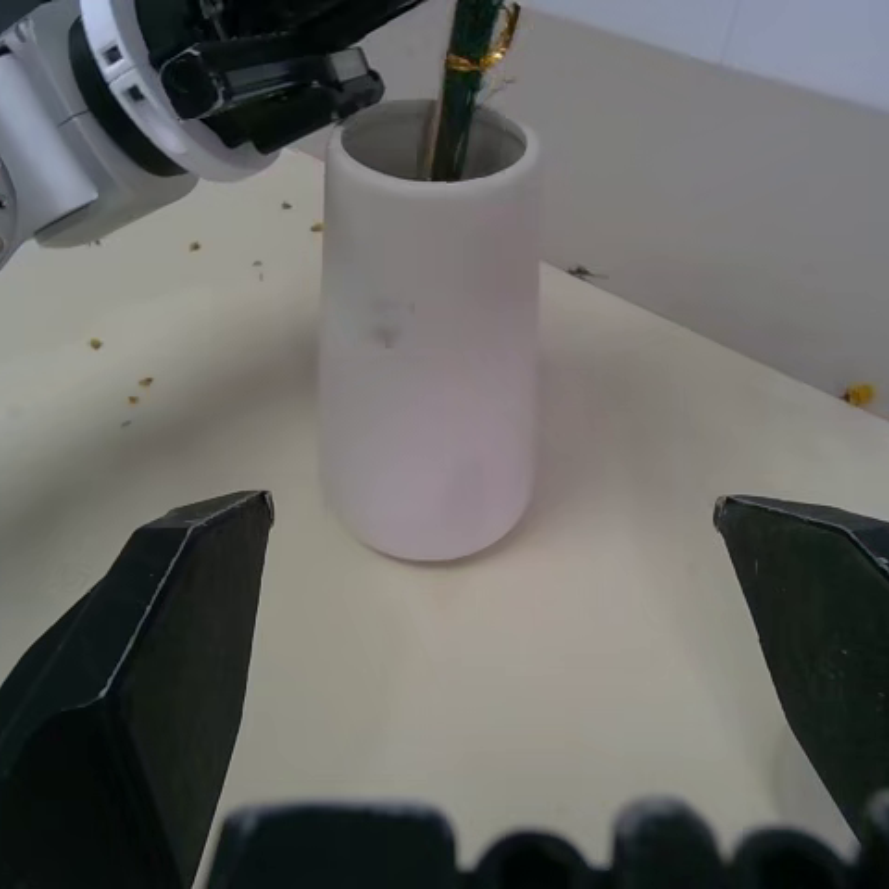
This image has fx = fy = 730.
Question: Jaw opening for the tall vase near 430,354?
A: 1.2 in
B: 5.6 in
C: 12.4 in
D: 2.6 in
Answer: D

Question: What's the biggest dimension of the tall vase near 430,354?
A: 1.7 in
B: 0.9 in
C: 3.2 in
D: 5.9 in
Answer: D

